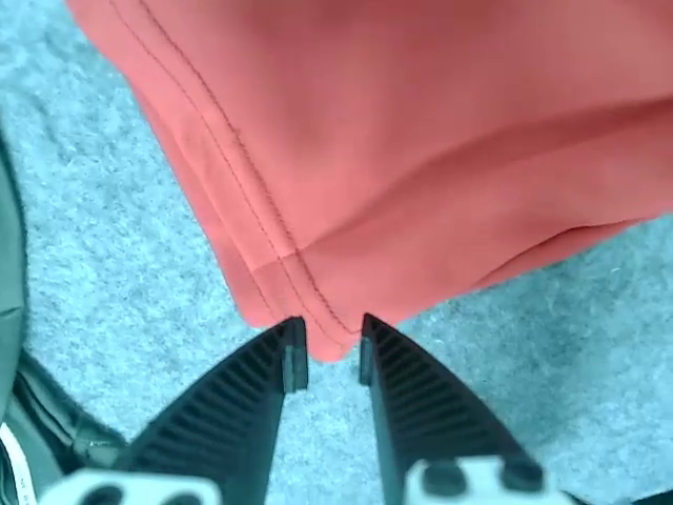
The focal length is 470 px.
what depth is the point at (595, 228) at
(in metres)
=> 0.181 metres.
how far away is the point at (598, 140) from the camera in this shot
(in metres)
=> 0.167 metres.
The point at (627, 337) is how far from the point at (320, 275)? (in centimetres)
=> 13.9 centimetres.
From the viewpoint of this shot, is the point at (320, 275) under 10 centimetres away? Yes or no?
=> No.
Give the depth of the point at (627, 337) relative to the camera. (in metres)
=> 0.210 metres.
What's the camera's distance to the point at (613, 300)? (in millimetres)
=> 200 millimetres.
